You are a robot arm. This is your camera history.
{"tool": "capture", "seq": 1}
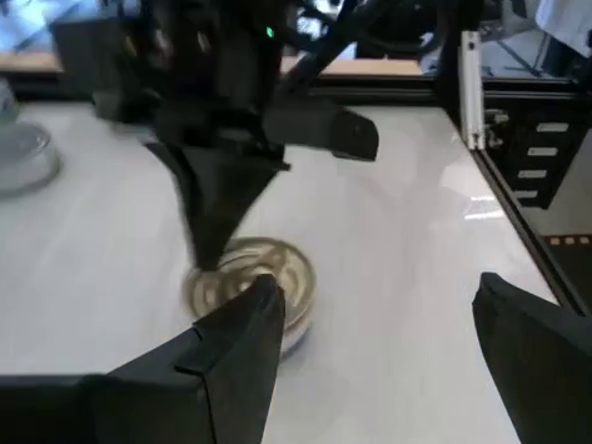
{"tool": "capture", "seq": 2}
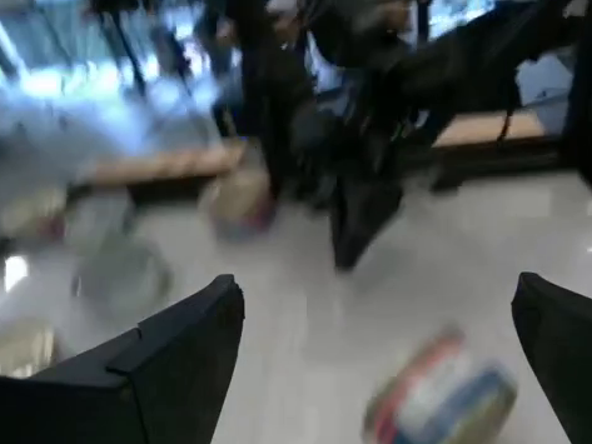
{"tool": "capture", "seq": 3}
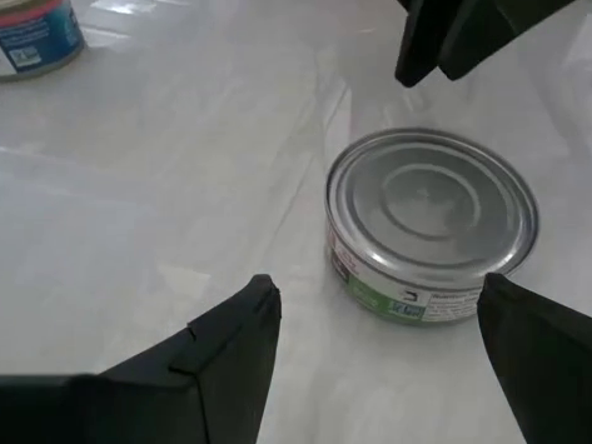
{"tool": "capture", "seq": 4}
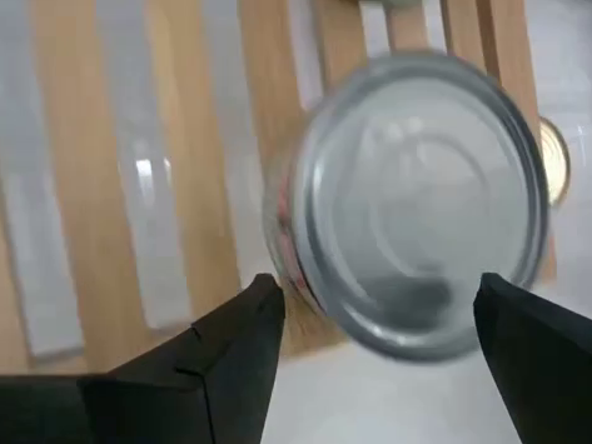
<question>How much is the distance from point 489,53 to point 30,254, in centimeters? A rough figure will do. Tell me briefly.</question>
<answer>The real-world distance between point 489,53 and point 30,254 is approximately 27 cm.</answer>
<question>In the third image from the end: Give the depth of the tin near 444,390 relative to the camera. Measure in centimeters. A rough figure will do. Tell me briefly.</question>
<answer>From the lens, the tin near 444,390 is about 20 cm away.</answer>
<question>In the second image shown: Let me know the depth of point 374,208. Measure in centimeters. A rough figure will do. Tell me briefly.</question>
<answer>Point 374,208 appears at a camera distance of 35 cm.</answer>
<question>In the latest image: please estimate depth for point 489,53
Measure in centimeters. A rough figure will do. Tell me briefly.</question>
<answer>The z-distance from the camera to point 489,53 is 16 cm.</answer>
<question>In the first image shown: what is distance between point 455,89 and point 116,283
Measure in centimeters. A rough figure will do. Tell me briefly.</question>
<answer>Taking depth into account, point 455,89 and point 116,283 are 46 cm apart.</answer>
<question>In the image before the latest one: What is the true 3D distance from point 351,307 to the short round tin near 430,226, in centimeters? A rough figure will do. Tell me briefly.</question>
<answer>Point 351,307 and the short round tin near 430,226 sit about 5 cm from each other.</answer>
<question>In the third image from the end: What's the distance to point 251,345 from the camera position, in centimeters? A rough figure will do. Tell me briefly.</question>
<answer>Seen from the camera, point 251,345 lies at a depth of 35 cm.</answer>
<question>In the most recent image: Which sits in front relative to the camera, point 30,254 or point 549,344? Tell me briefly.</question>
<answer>Comparing how far point 30,254 and point 549,344 are from the camera, the nearer is point 549,344.</answer>
